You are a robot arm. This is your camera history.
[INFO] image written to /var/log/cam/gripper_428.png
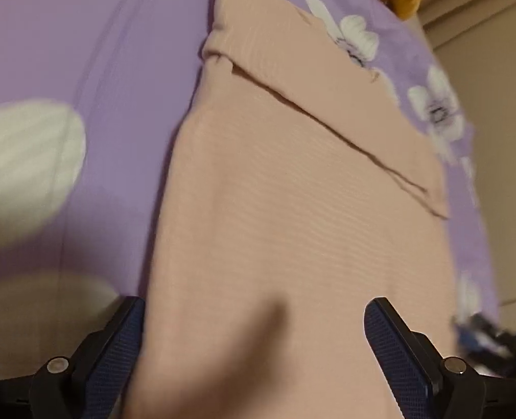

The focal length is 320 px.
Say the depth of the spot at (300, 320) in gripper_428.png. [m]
That's 0.162 meters.
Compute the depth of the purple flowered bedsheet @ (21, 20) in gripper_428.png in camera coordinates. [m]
The camera is 0.110 meters from the purple flowered bedsheet @ (21, 20) in gripper_428.png.
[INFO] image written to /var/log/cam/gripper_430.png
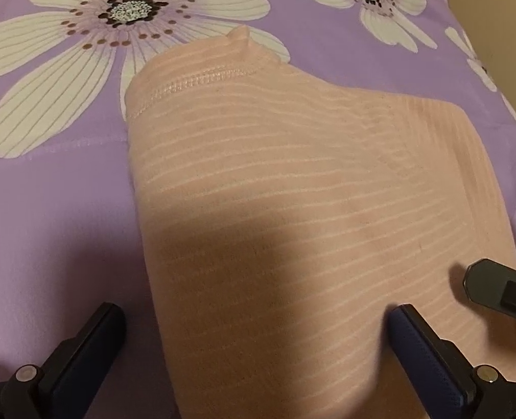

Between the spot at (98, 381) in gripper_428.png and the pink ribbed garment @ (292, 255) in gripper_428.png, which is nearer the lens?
The spot at (98, 381) in gripper_428.png is closest.
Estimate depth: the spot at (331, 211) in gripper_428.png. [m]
Roughly 0.214 meters.
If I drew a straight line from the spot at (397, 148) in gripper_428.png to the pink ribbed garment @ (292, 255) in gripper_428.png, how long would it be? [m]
Around 0.253 meters.
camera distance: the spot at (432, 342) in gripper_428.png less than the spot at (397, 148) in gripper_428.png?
Yep
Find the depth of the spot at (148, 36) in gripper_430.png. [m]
The depth is 0.181 meters.
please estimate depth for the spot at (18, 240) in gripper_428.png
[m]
Roughly 0.089 meters from the viewpoint.
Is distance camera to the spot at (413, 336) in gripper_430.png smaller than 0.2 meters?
Yep
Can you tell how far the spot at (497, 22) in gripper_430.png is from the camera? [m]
Somewhere near 0.603 meters.
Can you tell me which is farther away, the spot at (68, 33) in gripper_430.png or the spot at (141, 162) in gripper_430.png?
The spot at (68, 33) in gripper_430.png is deeper.
